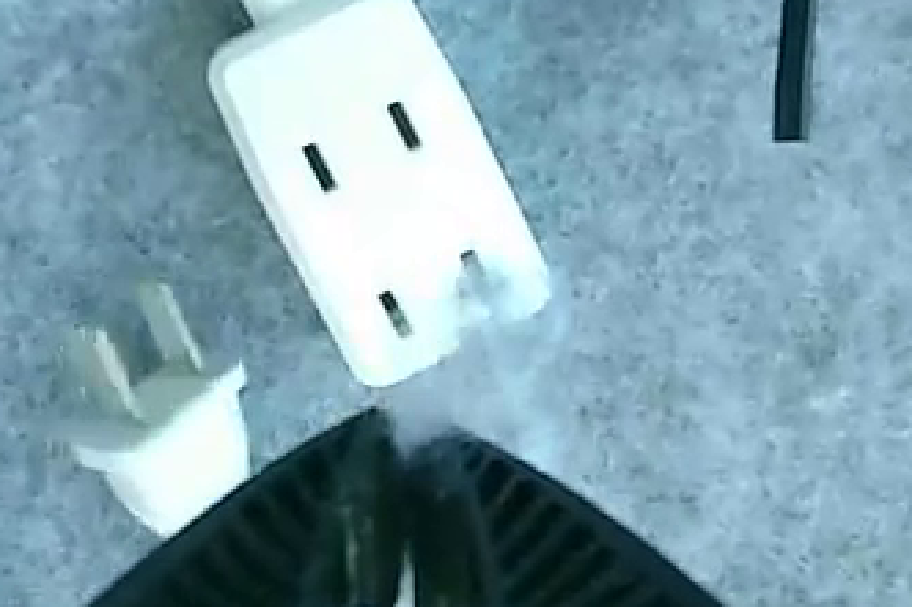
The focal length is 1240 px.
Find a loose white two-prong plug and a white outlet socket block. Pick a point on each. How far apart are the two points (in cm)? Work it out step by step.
Loose white two-prong plug: pixel (155, 421), depth ≈ 17.2 cm
White outlet socket block: pixel (374, 185), depth ≈ 15.9 cm
Offset in the image plane ≈ 4.6 cm
Depth offset = 17.2 - 15.9 = 1.3 cm
Distance = √(offset in the image plane² + depth offset²) = √(4.6² + 1.3²) = 4.8 cm
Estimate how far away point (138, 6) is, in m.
0.163
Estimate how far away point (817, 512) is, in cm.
20.8
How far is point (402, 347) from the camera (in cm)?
16.5
